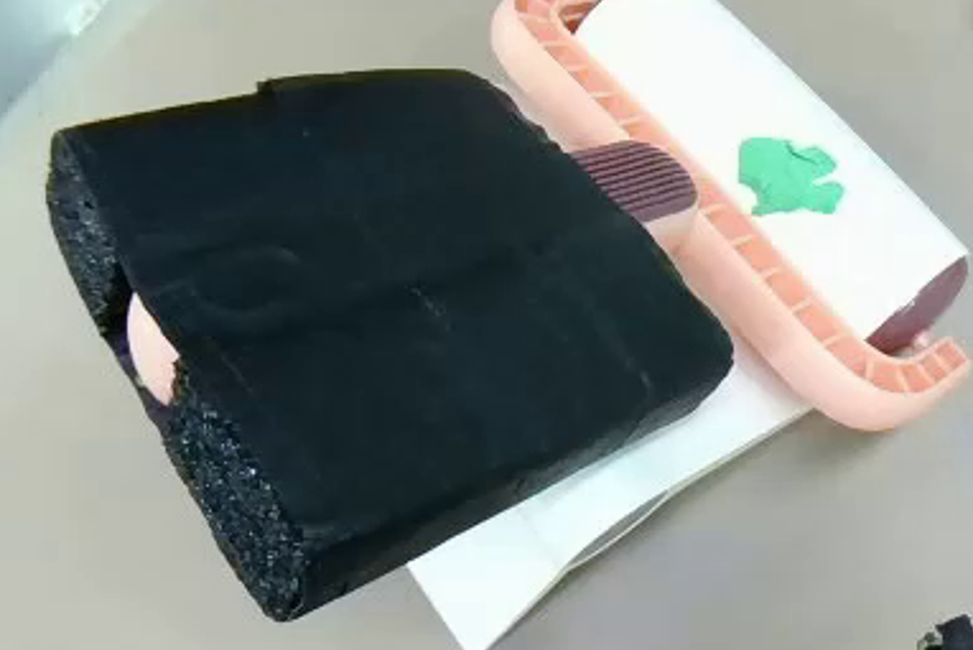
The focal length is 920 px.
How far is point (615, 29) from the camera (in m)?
0.20
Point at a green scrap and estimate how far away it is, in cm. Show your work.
Location: (780, 172)
Endpoints: (739, 177), (826, 174)
Apparent span = sqrt((826 - 739)^2 + (177 - 174)^2) = 87 px
Real span: about 1.9 cm
Distance = focal length * real span / apparent span = 920 * 1.9 / 87 = 20.1 cm
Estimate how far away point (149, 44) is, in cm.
28.2
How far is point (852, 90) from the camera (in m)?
0.27
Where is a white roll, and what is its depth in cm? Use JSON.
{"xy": [683, 57], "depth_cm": 20.1}
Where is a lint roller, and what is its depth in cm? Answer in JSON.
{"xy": [813, 253], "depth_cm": 18.6}
